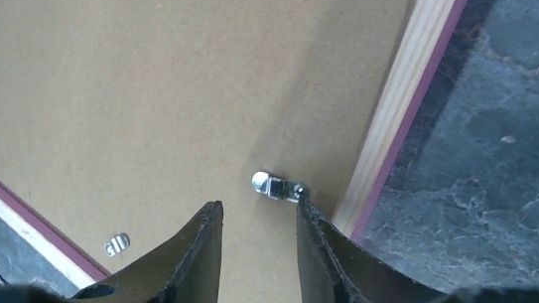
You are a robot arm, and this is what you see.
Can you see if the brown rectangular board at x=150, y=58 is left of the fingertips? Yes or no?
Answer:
Yes.
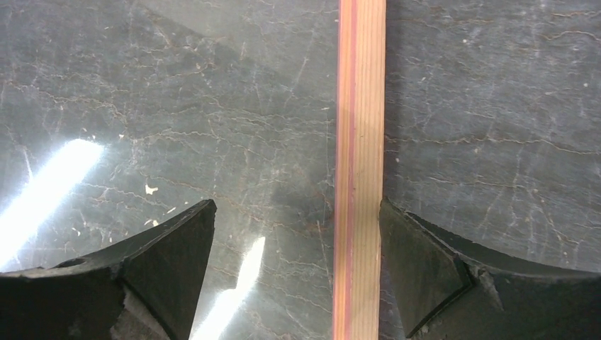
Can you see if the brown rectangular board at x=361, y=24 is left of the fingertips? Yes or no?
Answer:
No.
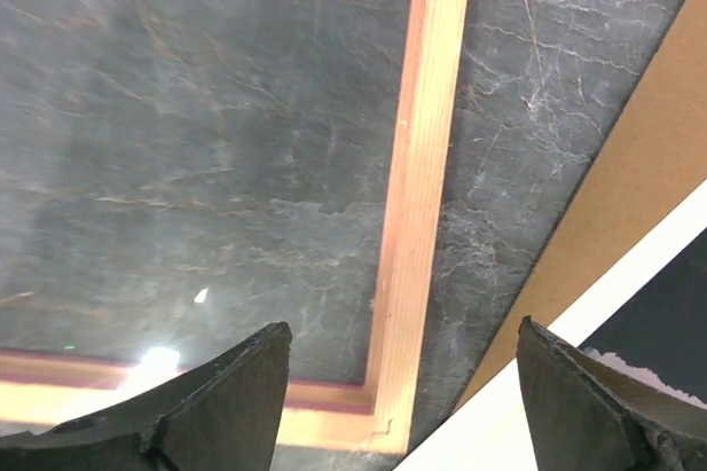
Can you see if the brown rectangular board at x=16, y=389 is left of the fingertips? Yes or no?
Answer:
Yes.
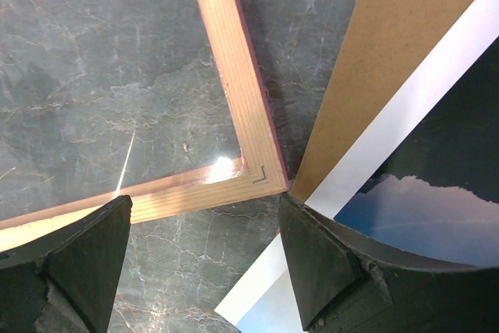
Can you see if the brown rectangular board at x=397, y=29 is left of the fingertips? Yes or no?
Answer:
No.
